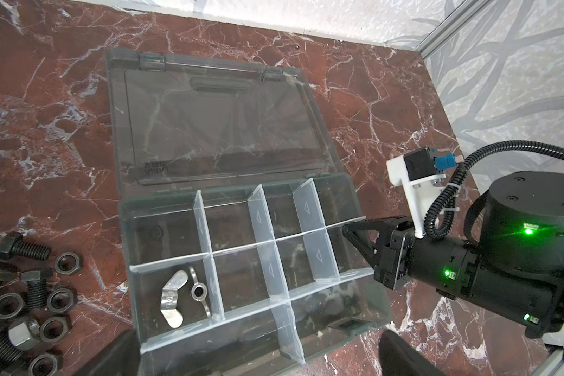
Query: If only the right half of the picture were kept, would the silver nut at (25,329) be cropped out?
Result: yes
Query: To move the silver nut at (25,329) farther from the frame's centre, would a right or left pan of the camera help?
Result: right
Query: To bring the black screw at (13,245) within the gripper's grasp, should the gripper travel toward the camera image's left side?
Result: yes
Query: Sliding a ruler held flat across the picture from its top edge downward, which of the silver nut at (25,329) or the black screw at (13,245) does the ruler reach first?
Result: the black screw
